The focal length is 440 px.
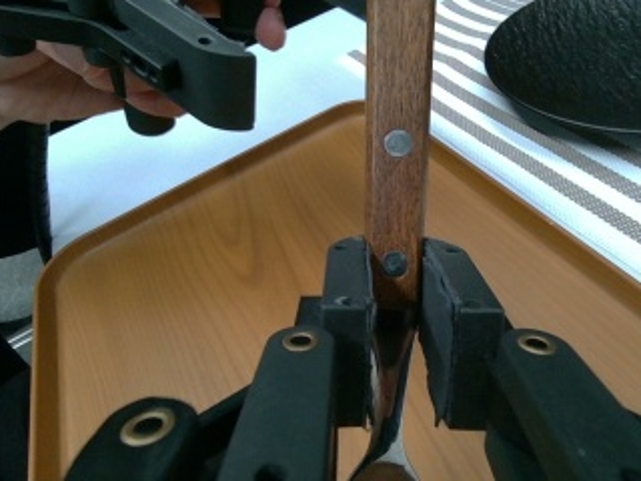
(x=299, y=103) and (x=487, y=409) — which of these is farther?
(x=299, y=103)

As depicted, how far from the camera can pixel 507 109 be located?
29.8 centimetres

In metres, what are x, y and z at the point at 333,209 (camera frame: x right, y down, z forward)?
(0.009, -0.020, 0.276)

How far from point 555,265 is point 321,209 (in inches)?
5.50

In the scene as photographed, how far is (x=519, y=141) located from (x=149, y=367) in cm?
25.9

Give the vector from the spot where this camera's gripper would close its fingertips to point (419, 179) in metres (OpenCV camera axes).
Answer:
(0.002, -0.018, -0.030)

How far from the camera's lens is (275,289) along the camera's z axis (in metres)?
0.246

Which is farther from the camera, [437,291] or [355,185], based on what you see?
[355,185]

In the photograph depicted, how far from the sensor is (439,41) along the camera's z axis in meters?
0.384

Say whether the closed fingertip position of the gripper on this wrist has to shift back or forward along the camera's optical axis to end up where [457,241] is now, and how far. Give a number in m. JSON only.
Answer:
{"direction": "forward", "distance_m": 0.120}

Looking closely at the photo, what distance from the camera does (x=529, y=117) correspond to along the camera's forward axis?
0.937ft

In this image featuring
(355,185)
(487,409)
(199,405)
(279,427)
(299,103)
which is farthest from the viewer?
(299,103)

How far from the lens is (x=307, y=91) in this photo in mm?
390

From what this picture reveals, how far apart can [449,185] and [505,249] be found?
5.8cm

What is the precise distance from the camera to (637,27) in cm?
30.5

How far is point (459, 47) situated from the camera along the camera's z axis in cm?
36.7

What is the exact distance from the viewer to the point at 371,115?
8.2 cm

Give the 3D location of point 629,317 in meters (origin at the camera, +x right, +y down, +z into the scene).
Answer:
(0.133, 0.033, 0.178)

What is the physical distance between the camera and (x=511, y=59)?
30.9 centimetres

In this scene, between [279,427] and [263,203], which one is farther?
[263,203]

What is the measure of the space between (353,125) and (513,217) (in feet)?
0.489

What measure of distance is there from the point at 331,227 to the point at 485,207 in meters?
0.091

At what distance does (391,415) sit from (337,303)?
1.26 inches

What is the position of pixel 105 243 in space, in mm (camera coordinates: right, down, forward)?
(-150, 2, 315)

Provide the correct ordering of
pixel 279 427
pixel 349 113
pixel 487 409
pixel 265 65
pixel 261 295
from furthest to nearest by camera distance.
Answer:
pixel 265 65
pixel 349 113
pixel 261 295
pixel 487 409
pixel 279 427

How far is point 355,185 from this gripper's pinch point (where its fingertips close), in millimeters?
178

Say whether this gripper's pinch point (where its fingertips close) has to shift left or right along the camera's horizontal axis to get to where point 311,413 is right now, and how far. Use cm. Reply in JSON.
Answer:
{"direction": "left", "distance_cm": 1.8}
